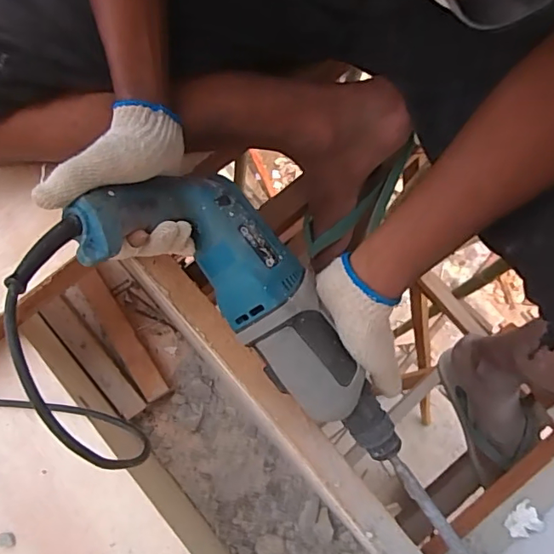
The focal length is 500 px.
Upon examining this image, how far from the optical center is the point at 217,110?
0.501m

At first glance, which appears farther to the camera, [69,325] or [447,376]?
[447,376]

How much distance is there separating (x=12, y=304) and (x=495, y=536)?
0.572m

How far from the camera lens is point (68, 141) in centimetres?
45.1

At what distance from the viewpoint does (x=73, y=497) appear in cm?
47.9

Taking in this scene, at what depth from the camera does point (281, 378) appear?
494 mm

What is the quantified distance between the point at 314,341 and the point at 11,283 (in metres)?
0.277

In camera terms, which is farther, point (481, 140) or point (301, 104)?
point (301, 104)

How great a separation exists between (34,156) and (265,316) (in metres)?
0.266

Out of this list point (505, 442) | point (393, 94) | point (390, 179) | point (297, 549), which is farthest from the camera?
point (505, 442)

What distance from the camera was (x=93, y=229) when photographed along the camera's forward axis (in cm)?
37.3

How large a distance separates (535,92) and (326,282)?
0.213m

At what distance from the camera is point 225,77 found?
0.507 m

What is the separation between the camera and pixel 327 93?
0.533 metres

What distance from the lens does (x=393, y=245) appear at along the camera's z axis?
0.458 m

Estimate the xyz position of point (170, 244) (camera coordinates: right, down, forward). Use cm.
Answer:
(-9.6, -2.8, 43.8)

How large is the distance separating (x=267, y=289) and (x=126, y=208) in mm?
146

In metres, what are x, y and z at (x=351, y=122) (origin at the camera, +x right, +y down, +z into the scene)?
(0.070, -0.153, 0.535)

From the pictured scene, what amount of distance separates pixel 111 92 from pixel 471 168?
11.93 inches

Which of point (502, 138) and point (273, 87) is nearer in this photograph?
point (502, 138)

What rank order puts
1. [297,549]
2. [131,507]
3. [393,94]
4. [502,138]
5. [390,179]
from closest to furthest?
[502,138] → [131,507] → [393,94] → [390,179] → [297,549]

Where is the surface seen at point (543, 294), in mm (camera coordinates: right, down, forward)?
(212, 16, 449)

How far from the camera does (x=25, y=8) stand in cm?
40.7
